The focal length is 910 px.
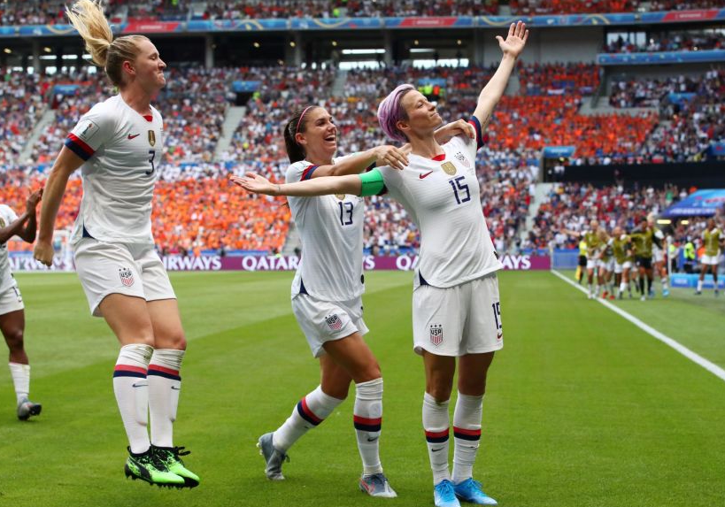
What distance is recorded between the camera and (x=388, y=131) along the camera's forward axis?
5.64m

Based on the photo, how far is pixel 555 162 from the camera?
56.0 metres

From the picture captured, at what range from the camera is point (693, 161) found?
4819 centimetres

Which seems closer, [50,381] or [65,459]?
[65,459]

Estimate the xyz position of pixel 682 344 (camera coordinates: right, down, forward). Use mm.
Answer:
(4885, 1394, 13944)

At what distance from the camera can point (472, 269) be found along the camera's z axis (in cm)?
526

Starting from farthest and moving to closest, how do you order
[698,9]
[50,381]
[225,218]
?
[698,9]
[225,218]
[50,381]

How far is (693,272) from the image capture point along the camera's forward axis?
36590 mm

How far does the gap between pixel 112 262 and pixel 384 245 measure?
44294 millimetres

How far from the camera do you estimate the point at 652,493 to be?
17.8 ft

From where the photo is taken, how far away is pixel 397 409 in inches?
339

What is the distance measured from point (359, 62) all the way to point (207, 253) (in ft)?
82.7

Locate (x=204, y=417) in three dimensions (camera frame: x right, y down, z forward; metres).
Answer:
(-1.42, 1.48, 8.21)

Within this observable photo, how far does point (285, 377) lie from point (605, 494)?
587 centimetres

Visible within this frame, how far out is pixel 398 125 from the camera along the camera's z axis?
5.45 m

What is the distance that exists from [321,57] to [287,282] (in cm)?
3953

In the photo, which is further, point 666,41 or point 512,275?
point 666,41

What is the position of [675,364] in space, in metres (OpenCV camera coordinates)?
(4.01, 1.43, 11.66)

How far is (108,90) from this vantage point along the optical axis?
64.8m

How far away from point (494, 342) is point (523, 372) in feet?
19.7

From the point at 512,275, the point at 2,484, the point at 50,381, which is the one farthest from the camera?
the point at 512,275

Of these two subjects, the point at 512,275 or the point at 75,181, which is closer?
the point at 512,275

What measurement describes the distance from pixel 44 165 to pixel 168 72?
1672 centimetres
